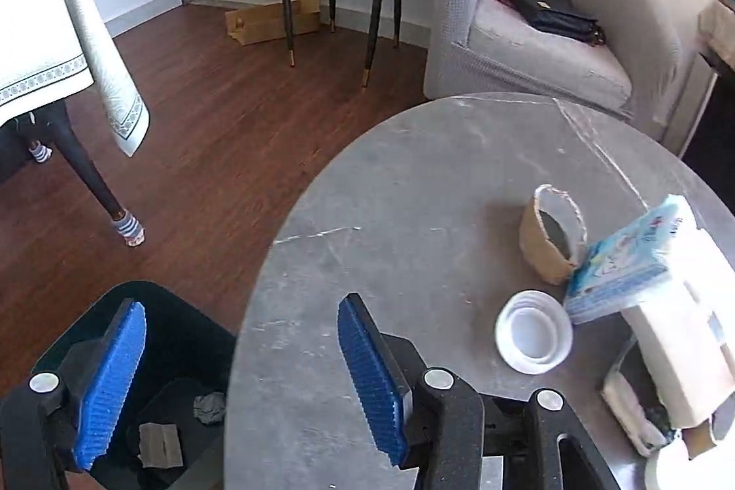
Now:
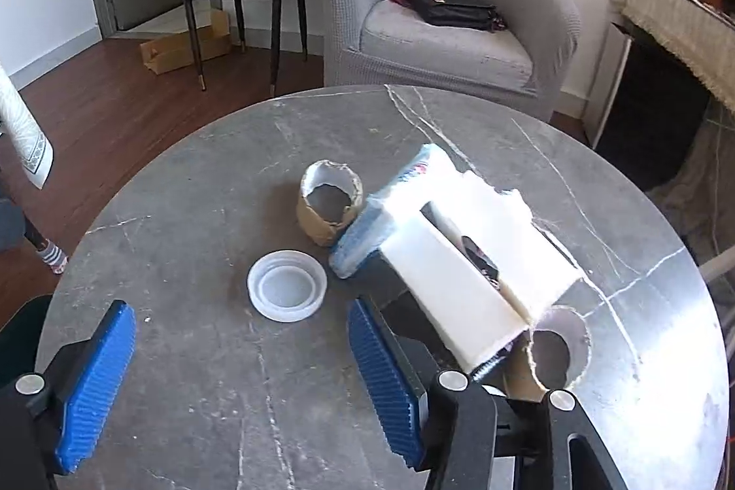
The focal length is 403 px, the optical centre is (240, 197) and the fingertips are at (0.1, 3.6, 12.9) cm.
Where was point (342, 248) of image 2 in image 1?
[591, 294]
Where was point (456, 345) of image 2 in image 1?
[692, 410]
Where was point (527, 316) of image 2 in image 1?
out of view
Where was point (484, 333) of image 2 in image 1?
[710, 395]
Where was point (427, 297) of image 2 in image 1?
[674, 358]
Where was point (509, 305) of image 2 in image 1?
[727, 368]
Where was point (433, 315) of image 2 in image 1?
[678, 380]
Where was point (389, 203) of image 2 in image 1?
[672, 263]
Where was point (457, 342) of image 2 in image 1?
[693, 408]
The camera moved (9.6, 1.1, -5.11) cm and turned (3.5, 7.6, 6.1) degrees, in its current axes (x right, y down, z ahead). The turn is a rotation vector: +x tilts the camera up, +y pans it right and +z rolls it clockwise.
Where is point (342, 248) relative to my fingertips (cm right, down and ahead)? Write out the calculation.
In image 1: (591, 294)
Lens distortion: too large to triangulate
Depth by eye ≈ 19.4 cm
Right of the camera ≈ 5.1 cm
Down from the camera ≈ 2.6 cm
Offset = (right, down, depth) - fingertips = (5.1, 2.6, 19.4) - (0.1, 3.6, 12.9) = (5.0, -1.0, 6.5) cm
Is that point where the fingertips would close? no
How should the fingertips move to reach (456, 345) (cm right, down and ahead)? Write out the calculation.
In image 1: (692, 410)
Lens distortion: too large to triangulate
Depth by eye ≈ 13.2 cm
Right of the camera ≈ 8.4 cm
Down from the camera ≈ 5.7 cm
Offset = (right, down, depth) - fingertips = (8.4, 5.7, 13.2) - (0.1, 3.6, 12.9) = (8.3, 2.1, 0.3) cm
Is that point where the fingertips would close? no
